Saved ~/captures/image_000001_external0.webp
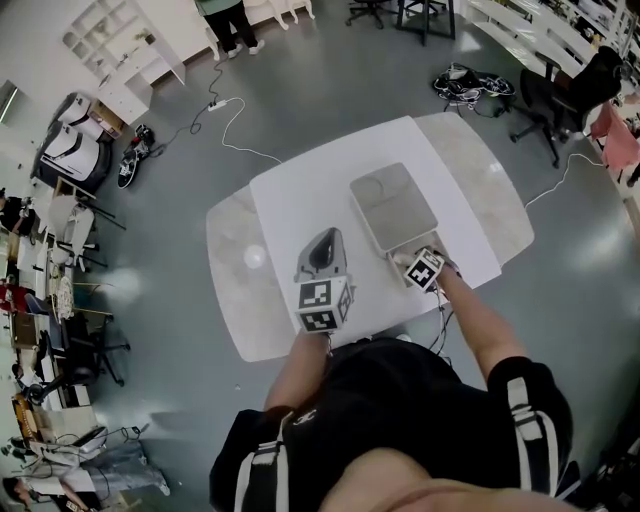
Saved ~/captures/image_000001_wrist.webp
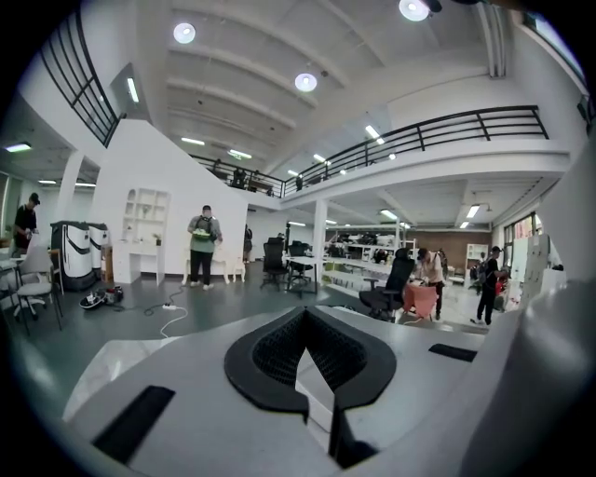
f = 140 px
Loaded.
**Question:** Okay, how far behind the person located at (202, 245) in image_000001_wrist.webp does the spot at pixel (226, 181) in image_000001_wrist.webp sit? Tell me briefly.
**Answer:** Depth difference is 7.6 ft.

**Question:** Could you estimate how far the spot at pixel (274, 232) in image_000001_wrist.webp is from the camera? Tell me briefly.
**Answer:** It's about 19.8 ft away.

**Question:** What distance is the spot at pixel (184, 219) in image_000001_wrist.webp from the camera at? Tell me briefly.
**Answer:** Close to 8.0 ft.

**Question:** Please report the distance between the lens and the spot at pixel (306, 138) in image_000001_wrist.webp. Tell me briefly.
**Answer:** Around 14.6 ft.

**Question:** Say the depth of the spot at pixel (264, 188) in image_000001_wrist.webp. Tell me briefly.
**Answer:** 17.1 ft from the camera.

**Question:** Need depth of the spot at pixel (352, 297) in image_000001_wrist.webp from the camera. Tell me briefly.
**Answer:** Its depth is about 9.4 ft.

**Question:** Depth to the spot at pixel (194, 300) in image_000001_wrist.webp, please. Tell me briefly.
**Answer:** 5.7 ft from the camera.

